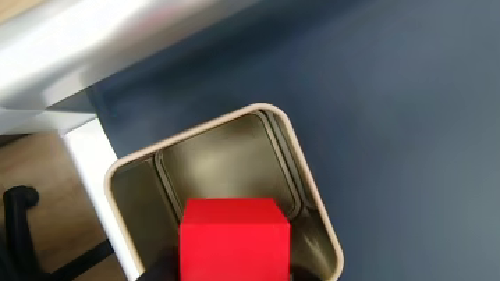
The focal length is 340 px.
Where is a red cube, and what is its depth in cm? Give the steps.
Position in the image: (233, 239)
Edges: (180, 265), (288, 265)
Span in pixels = 288 - 180 = 108 px
Physical span: about 3.6 cm
Depth = focal length * physical span / span in pixels = 340 * 3.6 / 108 = 11.3 cm
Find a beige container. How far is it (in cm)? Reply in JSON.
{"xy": [245, 153], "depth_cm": 19.1}
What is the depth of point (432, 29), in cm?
18.3
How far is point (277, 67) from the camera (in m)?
0.186
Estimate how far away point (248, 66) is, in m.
0.187
